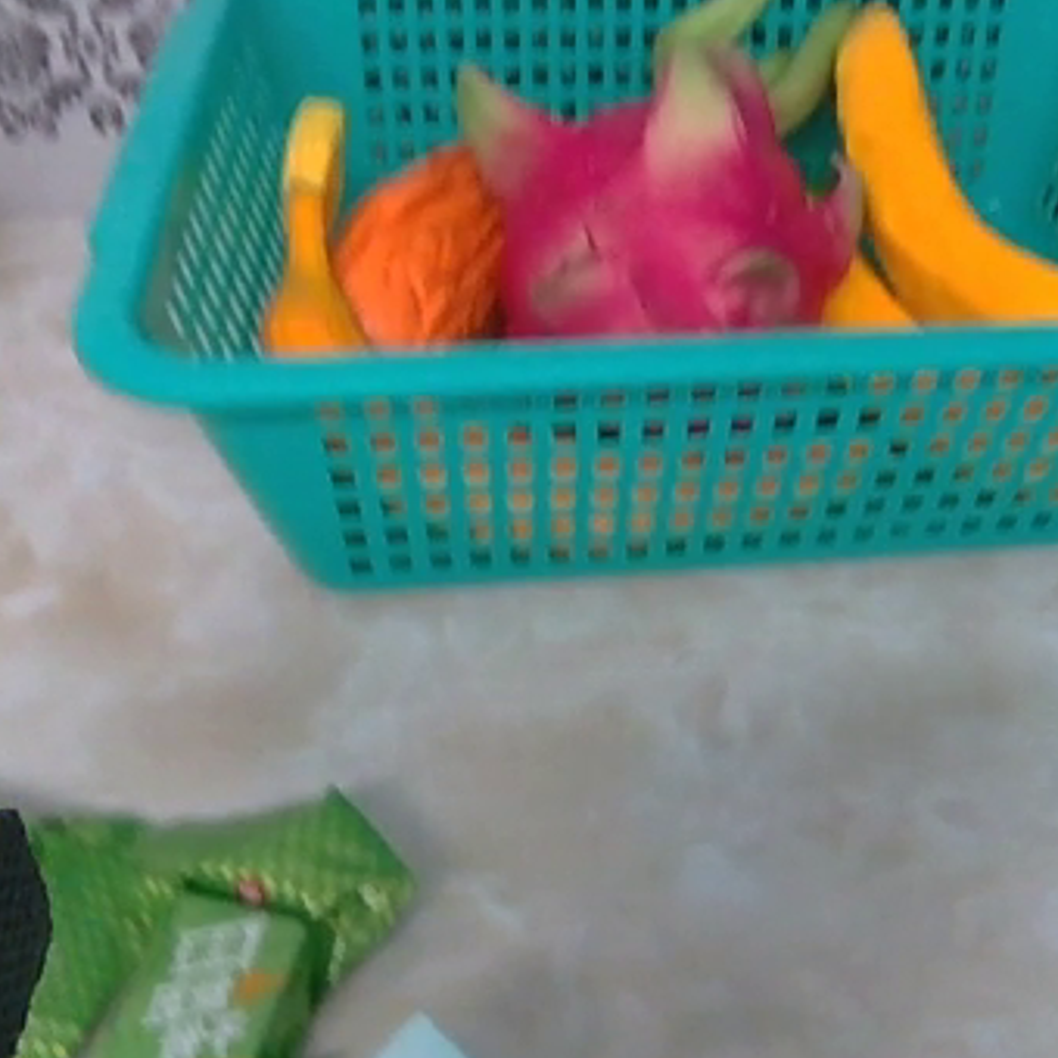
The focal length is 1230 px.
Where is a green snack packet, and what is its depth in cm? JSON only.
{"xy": [194, 1050], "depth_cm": 23.0}
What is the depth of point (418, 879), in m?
0.278
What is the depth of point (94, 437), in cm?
39.0
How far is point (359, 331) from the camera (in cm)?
34.1
